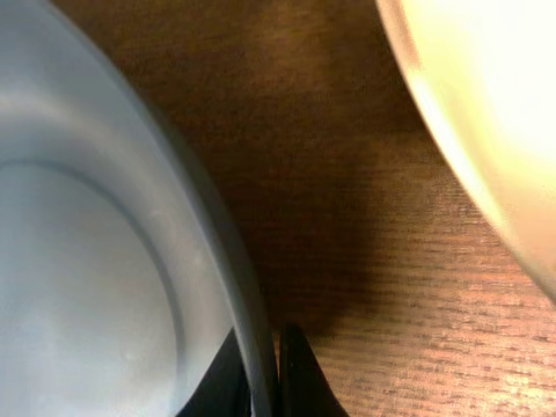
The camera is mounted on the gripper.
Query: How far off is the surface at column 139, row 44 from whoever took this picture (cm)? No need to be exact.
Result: about 11 cm
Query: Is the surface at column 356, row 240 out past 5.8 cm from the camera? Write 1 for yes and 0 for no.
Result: 1
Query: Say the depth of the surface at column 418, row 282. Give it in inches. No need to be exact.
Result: about 4 in
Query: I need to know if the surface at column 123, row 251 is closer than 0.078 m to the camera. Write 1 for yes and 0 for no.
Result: 0
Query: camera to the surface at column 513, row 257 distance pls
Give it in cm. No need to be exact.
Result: about 9 cm
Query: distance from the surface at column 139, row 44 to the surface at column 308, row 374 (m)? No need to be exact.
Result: about 0.10 m
